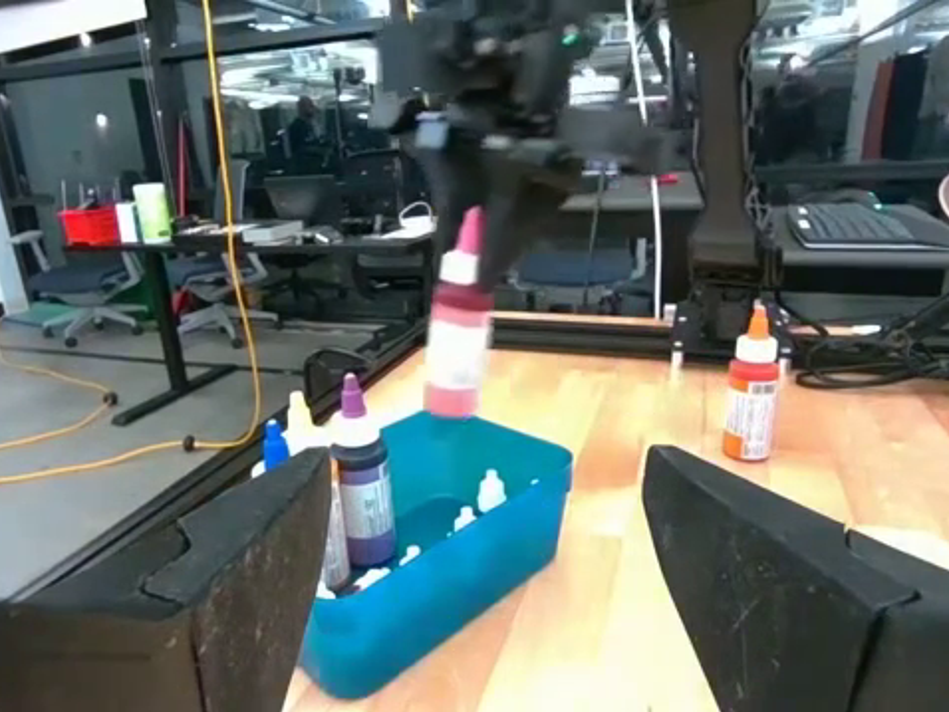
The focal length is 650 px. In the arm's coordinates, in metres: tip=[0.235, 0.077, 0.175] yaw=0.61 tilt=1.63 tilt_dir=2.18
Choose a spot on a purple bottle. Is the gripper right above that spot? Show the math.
Purple bottle: at (362, 482)
Where the gripper would land: below the image
Offset right in the image ≈ -0.053 m
Offset up in the image ≈ 0.195 m
Image right, in the arm's axes = (cos(yaw), sin(yaw)) = (cos(0.61), sin(0.61)) = (0.820, 0.573)
Image up, in the arm's axes = (-sin(yaw), cos(yaw)) = (-0.573, 0.820)
Move = offset right · image right + offset up · image up = -0.053 · (0.820, 0.573) + 0.195 · (-0.573, 0.820) = (-0.155, 0.130) m
New position = tip + move = (0.235, 0.077) + (-0.155, 0.130) = (0.080, 0.207) m
Length of the move = √((-0.155)² + 0.130²) = 0.202 m
Lined up (within 0.02 m)? 0.202 ≥ 0.02, so no
